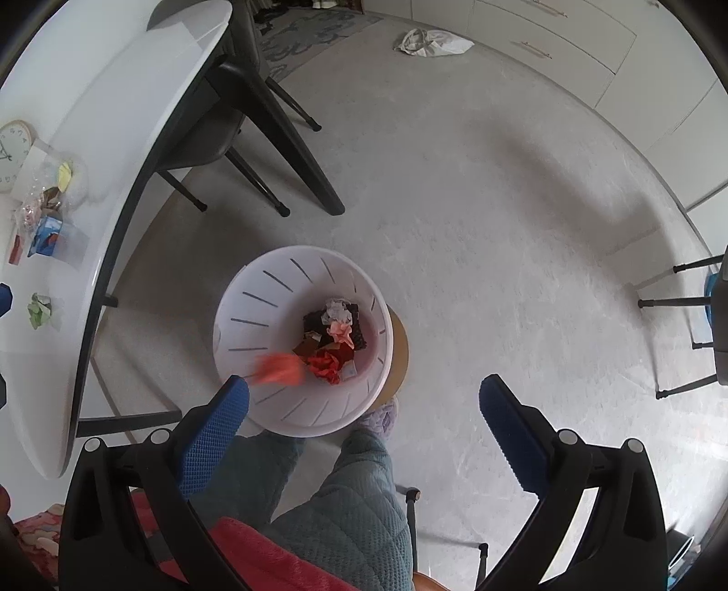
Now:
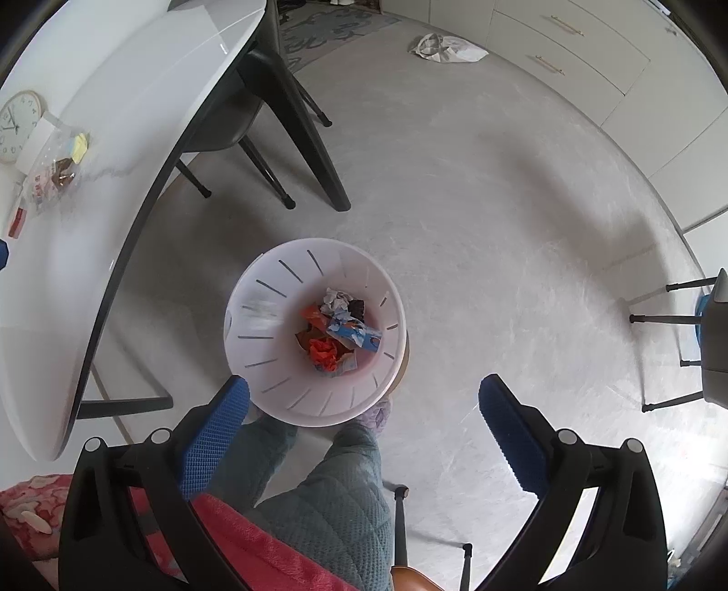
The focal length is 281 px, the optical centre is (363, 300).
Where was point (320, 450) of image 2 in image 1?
[331, 458]
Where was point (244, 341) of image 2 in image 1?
[235, 354]
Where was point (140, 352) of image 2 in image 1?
[149, 369]
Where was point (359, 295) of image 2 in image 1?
[352, 299]
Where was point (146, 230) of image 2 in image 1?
[146, 248]
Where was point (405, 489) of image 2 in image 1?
[416, 492]
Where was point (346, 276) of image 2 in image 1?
[335, 281]
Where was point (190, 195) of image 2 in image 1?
[186, 210]
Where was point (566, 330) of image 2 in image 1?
[573, 318]
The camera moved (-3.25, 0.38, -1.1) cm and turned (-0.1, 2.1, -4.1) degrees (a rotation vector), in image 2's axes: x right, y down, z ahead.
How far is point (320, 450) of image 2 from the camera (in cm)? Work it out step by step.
Same point in image 1: (331, 458)
Lens distortion: too large to triangulate
Depth by eye ≈ 80.8 cm
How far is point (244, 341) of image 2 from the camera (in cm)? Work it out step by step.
Same point in image 1: (235, 354)
Lens distortion: too large to triangulate
Depth by eye ≈ 38.6 cm
